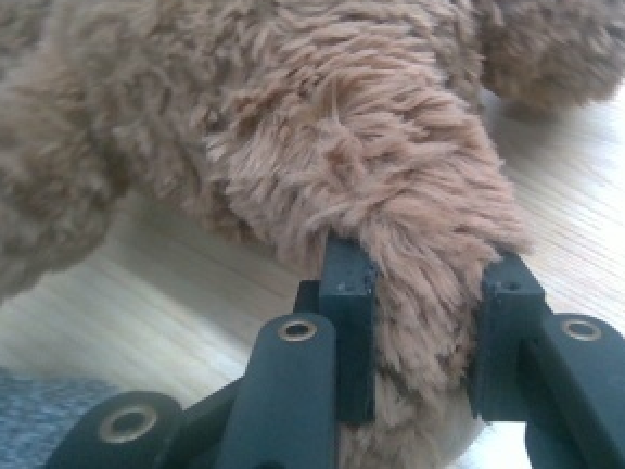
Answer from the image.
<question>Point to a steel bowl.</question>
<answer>not visible</answer>
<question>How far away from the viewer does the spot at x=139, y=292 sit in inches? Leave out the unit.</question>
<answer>7.4</answer>
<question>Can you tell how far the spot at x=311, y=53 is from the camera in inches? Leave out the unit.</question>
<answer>3.7</answer>
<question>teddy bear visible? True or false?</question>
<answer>true</answer>
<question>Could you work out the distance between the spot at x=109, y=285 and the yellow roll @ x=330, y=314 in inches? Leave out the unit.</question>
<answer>no yellow roll visible</answer>
